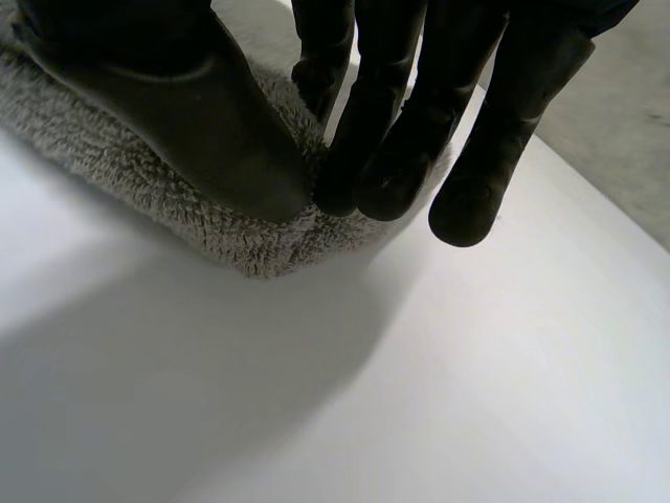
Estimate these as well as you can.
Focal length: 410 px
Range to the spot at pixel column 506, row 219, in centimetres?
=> 38.5 centimetres.
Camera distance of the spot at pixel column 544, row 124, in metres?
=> 0.596 metres.
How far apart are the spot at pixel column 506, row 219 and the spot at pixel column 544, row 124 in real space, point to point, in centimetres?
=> 30.0 centimetres.
